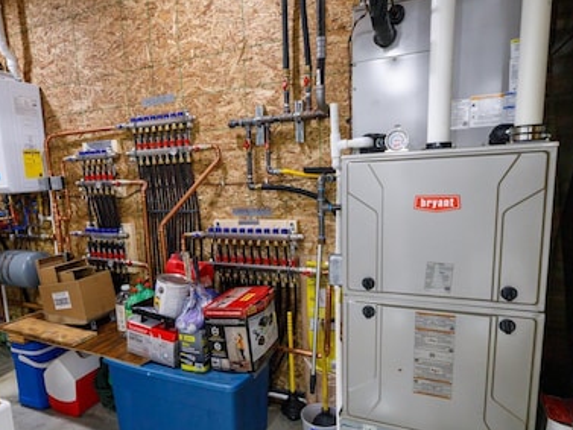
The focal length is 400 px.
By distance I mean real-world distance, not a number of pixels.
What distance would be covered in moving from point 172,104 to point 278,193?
1.00 meters

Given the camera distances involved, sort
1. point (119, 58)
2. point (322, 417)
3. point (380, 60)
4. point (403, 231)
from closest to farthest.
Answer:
point (403, 231)
point (380, 60)
point (322, 417)
point (119, 58)

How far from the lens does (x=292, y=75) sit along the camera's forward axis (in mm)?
2500

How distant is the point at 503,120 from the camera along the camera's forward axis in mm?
1793

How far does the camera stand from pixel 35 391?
2514 millimetres

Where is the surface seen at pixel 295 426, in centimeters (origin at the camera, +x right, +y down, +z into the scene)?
(5, 135, 248)

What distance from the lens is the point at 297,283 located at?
257 cm

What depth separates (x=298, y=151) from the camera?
2516 millimetres

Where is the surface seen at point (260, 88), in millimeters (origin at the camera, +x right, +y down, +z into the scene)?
(-183, -780, 2562)

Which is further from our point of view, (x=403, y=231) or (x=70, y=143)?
(x=70, y=143)

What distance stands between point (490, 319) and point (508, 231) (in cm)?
31

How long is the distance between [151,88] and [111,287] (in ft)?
4.81

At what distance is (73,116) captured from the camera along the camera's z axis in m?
3.07

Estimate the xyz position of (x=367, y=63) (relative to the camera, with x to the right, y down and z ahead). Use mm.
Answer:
(353, -697, 1988)

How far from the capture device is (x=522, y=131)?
156 centimetres

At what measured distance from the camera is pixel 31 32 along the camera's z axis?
10.2 feet

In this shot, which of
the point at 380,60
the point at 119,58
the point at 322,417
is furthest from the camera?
the point at 119,58

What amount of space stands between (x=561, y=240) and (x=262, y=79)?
1.76 meters

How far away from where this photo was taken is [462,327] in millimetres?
1515

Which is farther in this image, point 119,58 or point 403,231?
point 119,58

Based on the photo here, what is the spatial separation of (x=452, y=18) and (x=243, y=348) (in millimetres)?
1711

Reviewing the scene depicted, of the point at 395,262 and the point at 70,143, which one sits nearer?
the point at 395,262

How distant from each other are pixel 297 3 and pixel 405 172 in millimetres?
1467
